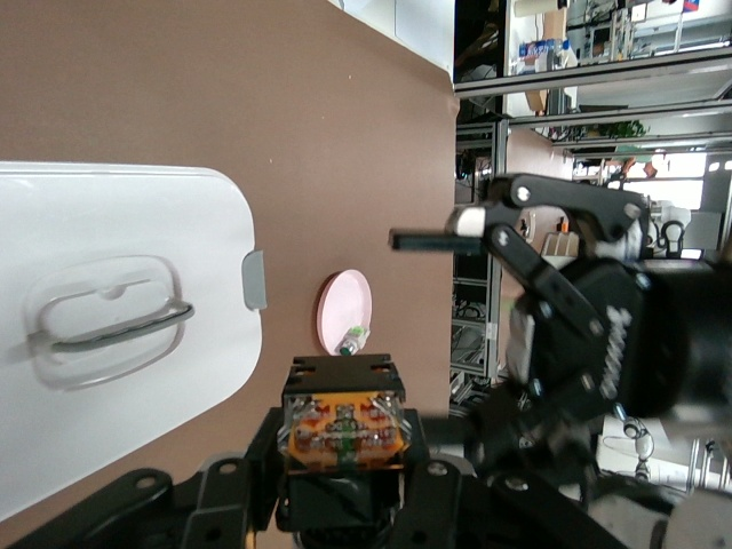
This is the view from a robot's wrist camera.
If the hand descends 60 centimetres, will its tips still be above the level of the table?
no

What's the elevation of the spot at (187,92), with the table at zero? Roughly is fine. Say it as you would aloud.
zero centimetres

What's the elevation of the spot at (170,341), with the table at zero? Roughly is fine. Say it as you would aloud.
fifteen centimetres

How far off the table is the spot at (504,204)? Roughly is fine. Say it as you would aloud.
forty-five centimetres

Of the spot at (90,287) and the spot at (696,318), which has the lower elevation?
the spot at (90,287)

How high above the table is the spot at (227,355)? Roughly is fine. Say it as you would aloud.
fifteen centimetres

